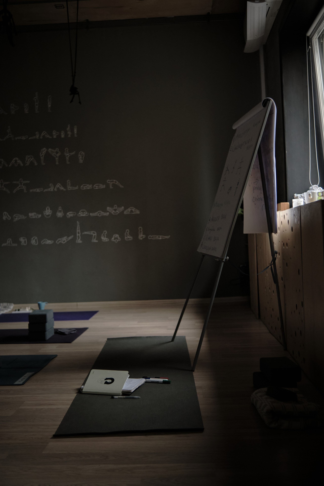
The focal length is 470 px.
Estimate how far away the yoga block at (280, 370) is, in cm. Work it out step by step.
Opposite edges: (260, 371), (300, 369)
True size ≈ 20.6 cm
Size in pixels = √((300 − 260)² + (371 − 369)²) = 40 px
Depth = focal length × true size ÷ size in pixels = 470 × 20.6 ÷ 40 = 242.1 cm
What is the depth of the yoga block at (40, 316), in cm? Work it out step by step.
Opposite edges: (28, 316), (53, 316)
True size ≈ 20.6 cm
Size in pixels = 53 − 28 = 25 px
Depth = focal length × true size ÷ size in pixels = 470 × 20.6 ÷ 25 = 387.3 cm
